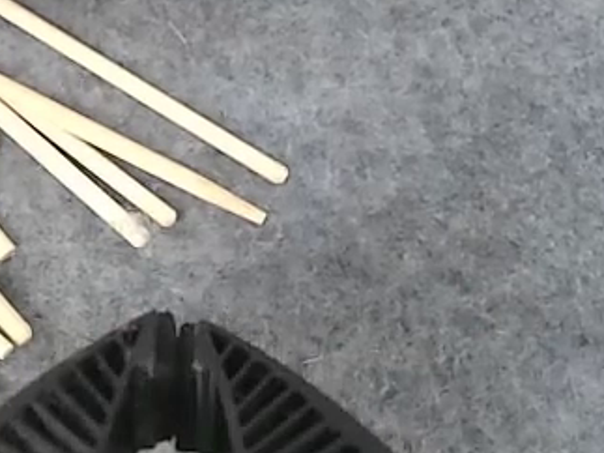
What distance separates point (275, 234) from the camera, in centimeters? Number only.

22.7

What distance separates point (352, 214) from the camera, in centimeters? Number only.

23.2

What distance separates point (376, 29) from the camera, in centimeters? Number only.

24.8

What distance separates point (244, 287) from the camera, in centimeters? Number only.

22.2

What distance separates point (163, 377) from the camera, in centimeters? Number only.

12.1

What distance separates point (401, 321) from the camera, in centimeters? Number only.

22.6

